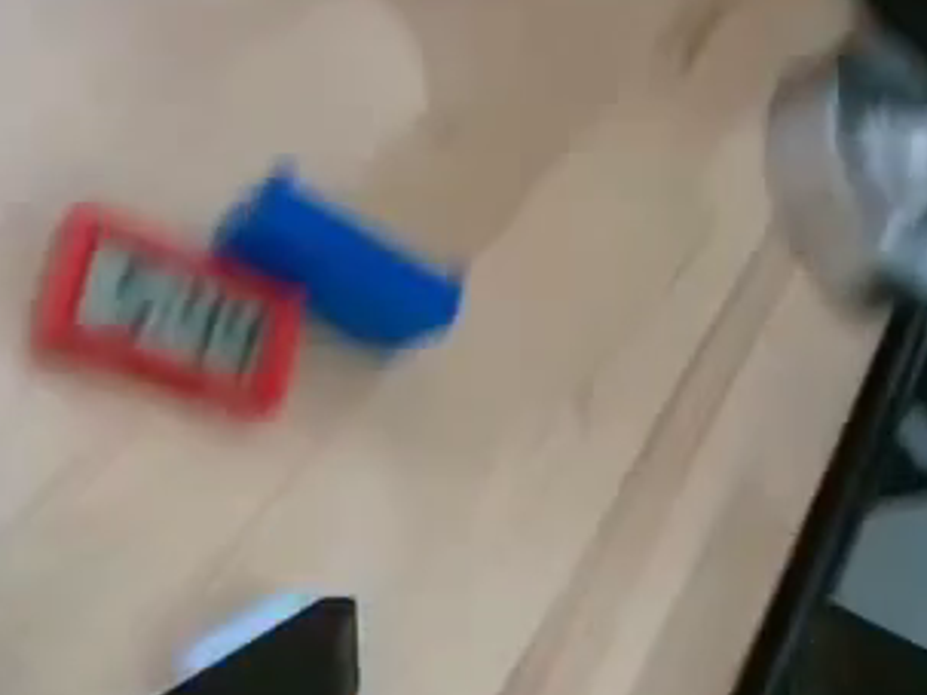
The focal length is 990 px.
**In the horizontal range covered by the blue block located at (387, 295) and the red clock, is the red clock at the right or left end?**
left

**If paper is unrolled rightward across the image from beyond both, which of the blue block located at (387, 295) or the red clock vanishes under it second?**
the blue block

